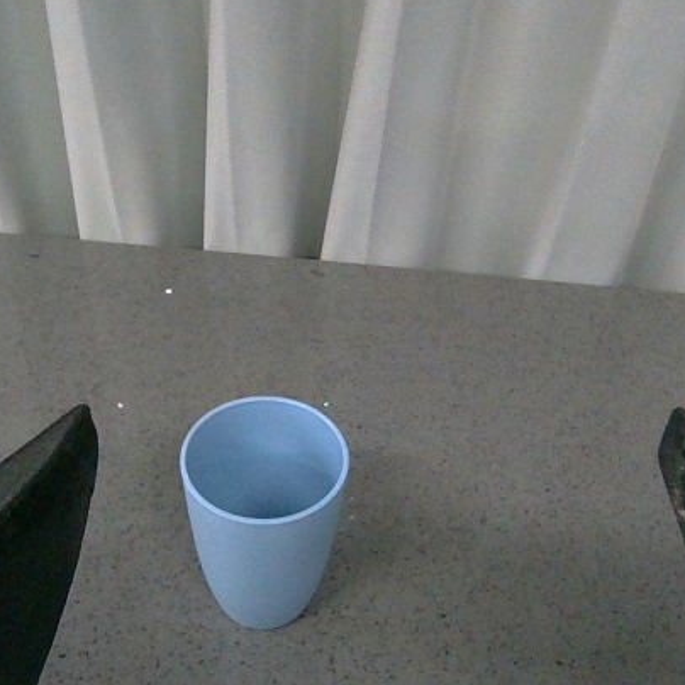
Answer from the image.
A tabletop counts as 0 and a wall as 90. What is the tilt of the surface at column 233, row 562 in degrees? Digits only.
84
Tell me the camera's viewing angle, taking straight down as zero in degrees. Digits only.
53
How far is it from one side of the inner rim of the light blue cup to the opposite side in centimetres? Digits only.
7.4
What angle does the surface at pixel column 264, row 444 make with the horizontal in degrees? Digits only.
86
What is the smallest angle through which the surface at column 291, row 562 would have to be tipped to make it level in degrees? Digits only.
83
